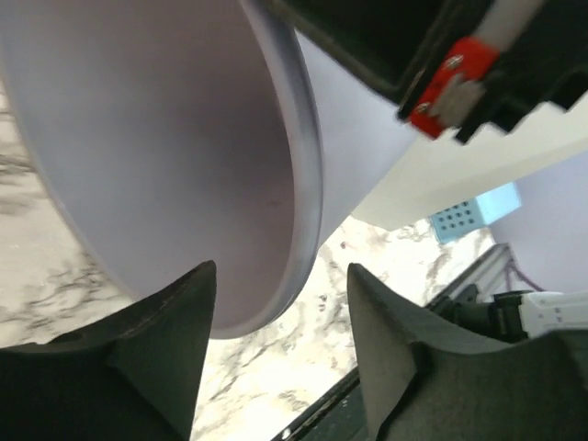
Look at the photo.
Pixel (283, 299) is how far from pixel (308, 380) in mm? -> 255
Determine whether pixel (283, 299) or pixel (514, 269) is closer to the camera. -> pixel (283, 299)
What distance separates pixel (401, 405) from the camera in mm? -> 73
